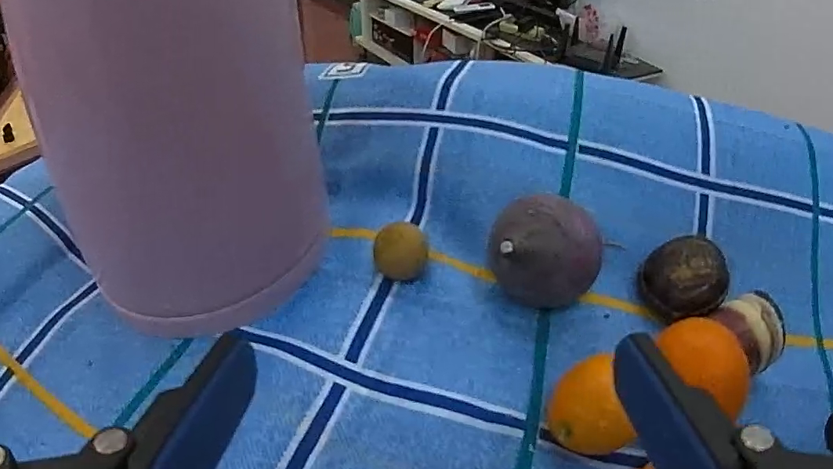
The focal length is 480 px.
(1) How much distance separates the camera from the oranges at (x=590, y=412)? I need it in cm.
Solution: 14.5 cm
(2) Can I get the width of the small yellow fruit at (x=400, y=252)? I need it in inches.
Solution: 1.0 in
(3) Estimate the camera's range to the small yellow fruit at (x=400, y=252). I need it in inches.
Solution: 8.6 in
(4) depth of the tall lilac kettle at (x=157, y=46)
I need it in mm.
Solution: 132 mm
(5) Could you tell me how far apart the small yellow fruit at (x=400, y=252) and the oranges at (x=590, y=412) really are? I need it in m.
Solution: 0.112 m
